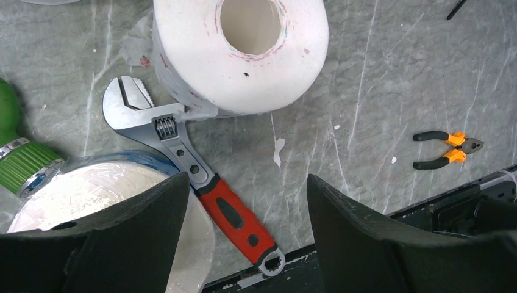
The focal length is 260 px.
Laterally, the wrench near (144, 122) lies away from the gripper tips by 94 millimetres to the left.
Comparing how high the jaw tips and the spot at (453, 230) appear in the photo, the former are higher.
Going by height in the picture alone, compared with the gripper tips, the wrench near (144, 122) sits higher.
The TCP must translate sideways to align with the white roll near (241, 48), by 4 millimetres to the left.
